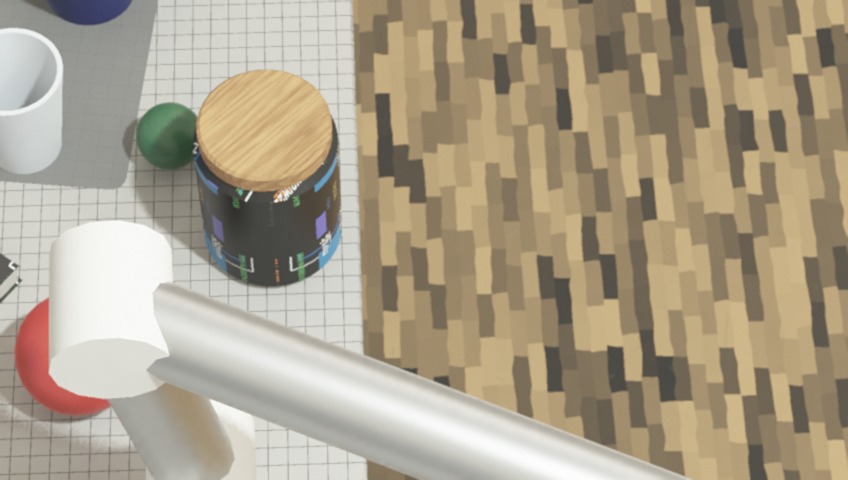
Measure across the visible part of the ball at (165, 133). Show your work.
True size ≈ 4.1 cm
Opposite edges: (162, 168), (168, 102)
Apparent size = √((168 - 162)² + (168 - 102)²) = 66 px
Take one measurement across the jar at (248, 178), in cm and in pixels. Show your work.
True size ≈ 8.4 cm
Opposite edges: (197, 182), (339, 172)
Apparent size = √((339 - 197)² + (182 - 172)²) = 142 px
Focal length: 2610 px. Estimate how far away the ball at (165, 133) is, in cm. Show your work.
Distance = focal length · true size / apparent size = 2610 · 4.1 / 66 = 162.1 cm
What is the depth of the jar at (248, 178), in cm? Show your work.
Distance = focal length · true size / apparent size = 2610 · 8.4 / 142 = 154.4 cm
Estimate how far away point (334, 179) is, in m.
1.56
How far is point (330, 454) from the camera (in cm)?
155.2
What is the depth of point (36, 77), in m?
1.64
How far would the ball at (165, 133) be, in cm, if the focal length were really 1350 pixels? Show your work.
Distance = focal length · true size / apparent size = 1350 · 4.1 / 66 = 83.9 cm
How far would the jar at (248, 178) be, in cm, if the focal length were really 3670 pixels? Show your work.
Distance = focal length · true size / apparent size = 3670 · 8.4 / 142 = 217.1 cm
